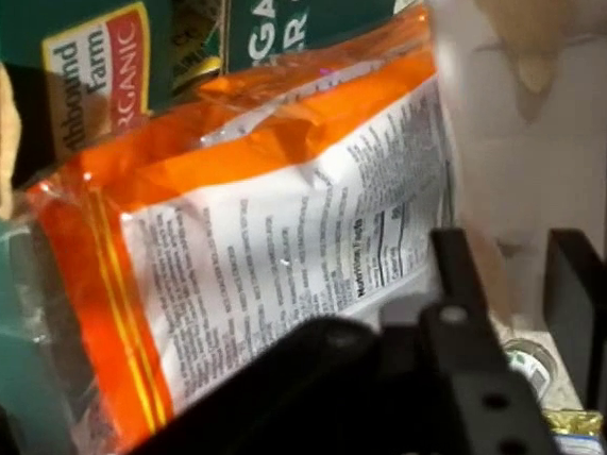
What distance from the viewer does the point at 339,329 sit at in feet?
0.398

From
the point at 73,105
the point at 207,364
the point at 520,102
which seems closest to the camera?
the point at 520,102

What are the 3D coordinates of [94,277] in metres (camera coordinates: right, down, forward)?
(-0.079, 0.019, 0.303)

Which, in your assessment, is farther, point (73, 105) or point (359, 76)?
point (359, 76)

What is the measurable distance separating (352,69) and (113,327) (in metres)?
0.166

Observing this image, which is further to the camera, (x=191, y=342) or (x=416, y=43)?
(x=416, y=43)

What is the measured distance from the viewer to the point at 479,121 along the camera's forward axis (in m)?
0.183

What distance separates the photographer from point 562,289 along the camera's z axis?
5.97 inches

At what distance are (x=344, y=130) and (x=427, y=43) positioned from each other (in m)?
0.080

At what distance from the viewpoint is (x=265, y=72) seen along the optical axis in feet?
1.229

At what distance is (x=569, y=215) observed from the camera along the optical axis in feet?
0.609

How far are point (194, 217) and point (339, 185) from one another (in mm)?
68

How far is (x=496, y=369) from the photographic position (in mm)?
105

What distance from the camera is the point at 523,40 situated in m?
0.170

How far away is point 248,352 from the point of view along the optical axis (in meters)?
0.369

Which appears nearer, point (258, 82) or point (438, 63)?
point (438, 63)

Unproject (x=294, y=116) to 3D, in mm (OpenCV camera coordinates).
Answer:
(-3, -50, 351)

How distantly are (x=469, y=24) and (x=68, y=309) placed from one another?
200 millimetres

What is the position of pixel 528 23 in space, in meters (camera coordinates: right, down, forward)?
(0.050, -0.045, 0.168)

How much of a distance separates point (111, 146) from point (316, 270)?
12.0 centimetres

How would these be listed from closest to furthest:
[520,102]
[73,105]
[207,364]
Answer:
1. [520,102]
2. [73,105]
3. [207,364]

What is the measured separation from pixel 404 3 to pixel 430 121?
0.148 m

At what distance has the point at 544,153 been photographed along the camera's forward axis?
18.1 cm
